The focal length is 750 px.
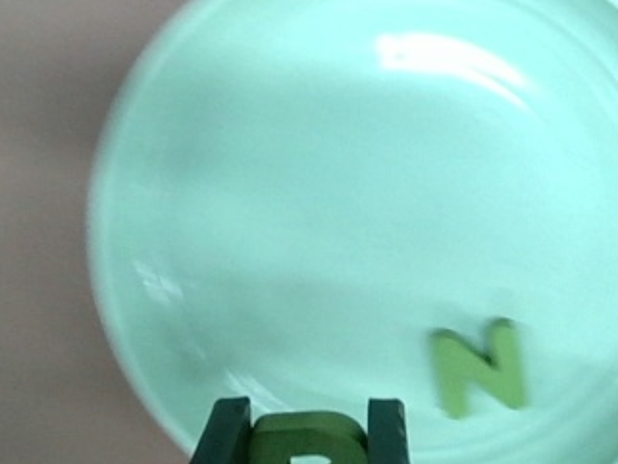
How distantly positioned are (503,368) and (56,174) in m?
0.167

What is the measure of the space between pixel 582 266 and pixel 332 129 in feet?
0.311

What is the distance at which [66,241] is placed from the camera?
0.269 metres

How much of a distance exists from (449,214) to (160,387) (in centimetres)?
11.1

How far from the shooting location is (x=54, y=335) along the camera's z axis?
278mm

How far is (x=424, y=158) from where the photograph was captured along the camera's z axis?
9.58 inches

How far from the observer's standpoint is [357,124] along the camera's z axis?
0.798 ft

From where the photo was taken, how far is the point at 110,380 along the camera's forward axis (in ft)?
0.918

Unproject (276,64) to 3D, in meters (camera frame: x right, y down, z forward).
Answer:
(-0.010, -0.055, 0.240)

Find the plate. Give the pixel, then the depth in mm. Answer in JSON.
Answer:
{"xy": [372, 166], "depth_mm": 246}

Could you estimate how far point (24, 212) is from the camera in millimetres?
268

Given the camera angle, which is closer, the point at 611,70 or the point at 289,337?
the point at 611,70

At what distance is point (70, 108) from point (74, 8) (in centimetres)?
3.4

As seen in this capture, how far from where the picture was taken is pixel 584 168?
0.236 meters

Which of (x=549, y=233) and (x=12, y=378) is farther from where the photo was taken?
(x=12, y=378)

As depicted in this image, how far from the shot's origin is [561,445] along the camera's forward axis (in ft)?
0.812

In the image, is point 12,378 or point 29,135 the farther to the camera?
point 12,378

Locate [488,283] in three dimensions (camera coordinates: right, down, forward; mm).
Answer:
(61, 17, 250)
